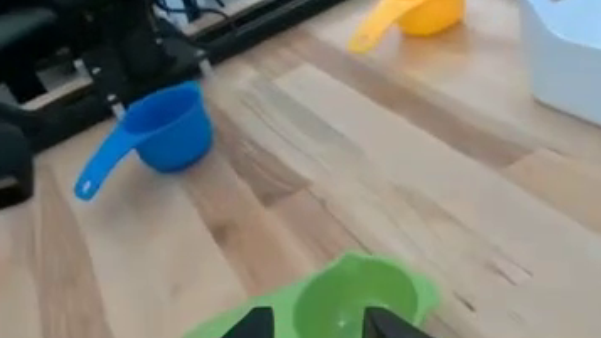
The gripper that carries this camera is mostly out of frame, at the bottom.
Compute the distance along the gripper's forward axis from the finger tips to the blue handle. ~35.2 cm
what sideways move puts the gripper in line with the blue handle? 13.7 cm to the left
